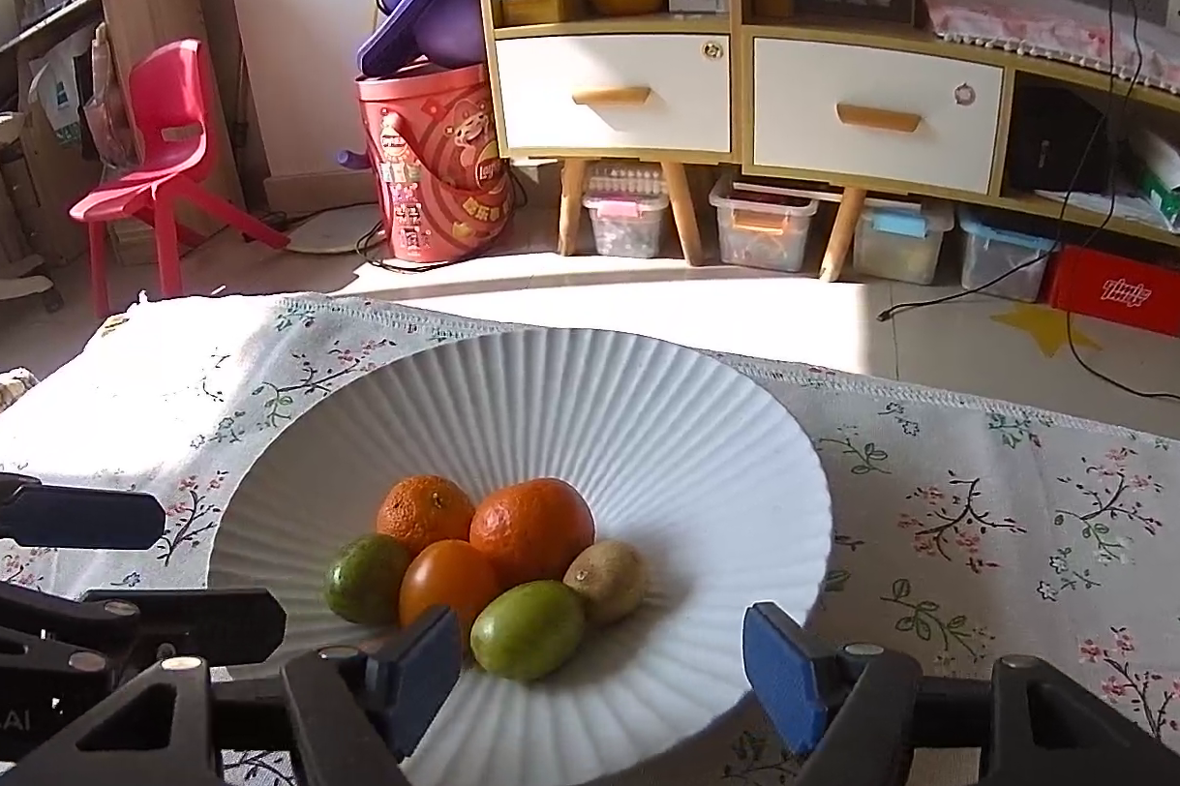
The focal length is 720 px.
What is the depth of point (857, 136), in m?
0.912
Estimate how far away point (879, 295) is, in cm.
105.2
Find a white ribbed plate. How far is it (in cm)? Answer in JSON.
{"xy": [684, 459], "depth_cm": 26.6}
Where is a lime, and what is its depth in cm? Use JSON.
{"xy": [529, 629], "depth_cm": 19.7}
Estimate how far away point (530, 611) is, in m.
0.199
